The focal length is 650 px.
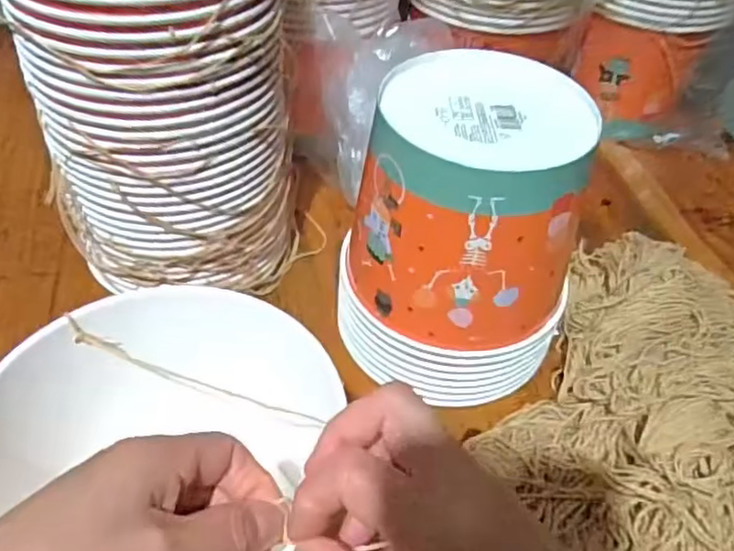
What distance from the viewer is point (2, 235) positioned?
1.756 feet

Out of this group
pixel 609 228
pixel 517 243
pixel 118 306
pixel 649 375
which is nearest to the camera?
pixel 118 306

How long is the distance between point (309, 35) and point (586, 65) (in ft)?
0.99

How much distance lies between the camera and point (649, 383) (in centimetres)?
41.1

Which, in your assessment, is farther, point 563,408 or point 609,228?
point 609,228

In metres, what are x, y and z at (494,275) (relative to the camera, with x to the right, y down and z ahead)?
(0.074, 0.000, 0.381)

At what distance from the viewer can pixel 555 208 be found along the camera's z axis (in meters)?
0.36

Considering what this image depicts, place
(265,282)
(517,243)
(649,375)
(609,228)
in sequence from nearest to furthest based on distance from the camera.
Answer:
(517,243), (649,375), (265,282), (609,228)

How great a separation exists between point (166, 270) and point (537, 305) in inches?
10.16

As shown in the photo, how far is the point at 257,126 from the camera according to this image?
1.438 feet

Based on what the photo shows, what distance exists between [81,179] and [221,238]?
0.321 ft

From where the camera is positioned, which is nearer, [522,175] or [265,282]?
[522,175]

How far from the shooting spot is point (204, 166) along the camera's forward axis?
0.42 m

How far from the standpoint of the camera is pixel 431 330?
41.2cm

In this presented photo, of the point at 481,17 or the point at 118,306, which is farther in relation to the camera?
the point at 481,17

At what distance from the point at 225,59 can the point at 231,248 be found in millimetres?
143

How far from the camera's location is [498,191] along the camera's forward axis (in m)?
0.34

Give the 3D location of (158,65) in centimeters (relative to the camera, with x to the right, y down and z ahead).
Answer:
(-11.4, -11.5, 35.6)

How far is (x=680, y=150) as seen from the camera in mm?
687

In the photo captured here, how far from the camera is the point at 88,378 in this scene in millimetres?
334

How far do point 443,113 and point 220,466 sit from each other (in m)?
0.24

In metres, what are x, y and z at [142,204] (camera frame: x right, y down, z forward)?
(-0.146, -0.046, 0.426)

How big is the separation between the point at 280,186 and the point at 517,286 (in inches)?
7.78
